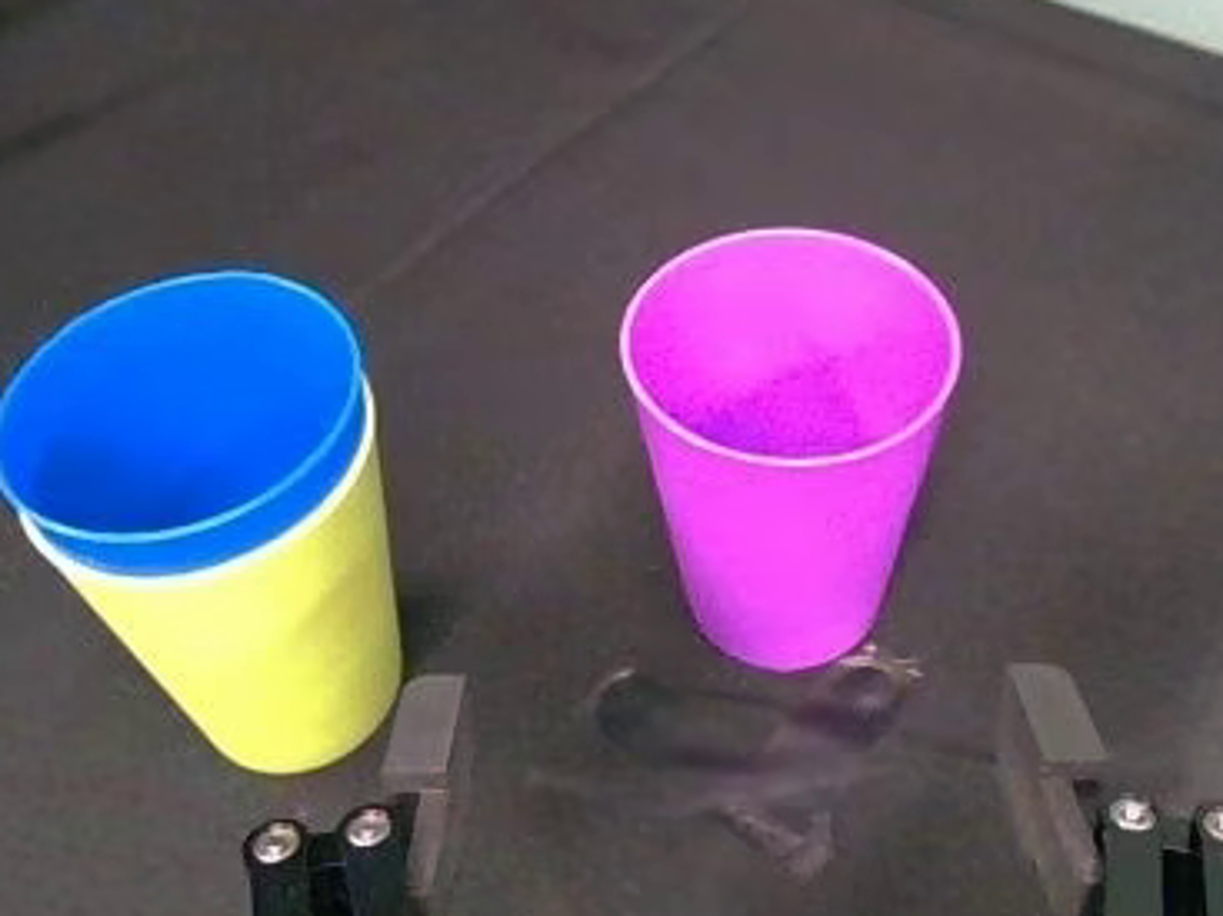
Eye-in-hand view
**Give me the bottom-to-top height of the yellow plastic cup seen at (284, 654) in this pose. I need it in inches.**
3.2 inches

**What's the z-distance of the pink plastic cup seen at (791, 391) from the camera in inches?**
11.6 inches

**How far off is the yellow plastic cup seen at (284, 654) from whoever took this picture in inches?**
9.4 inches

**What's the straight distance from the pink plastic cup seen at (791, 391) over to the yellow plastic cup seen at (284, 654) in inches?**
4.8 inches

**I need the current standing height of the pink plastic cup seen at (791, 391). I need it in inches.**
3.3 inches

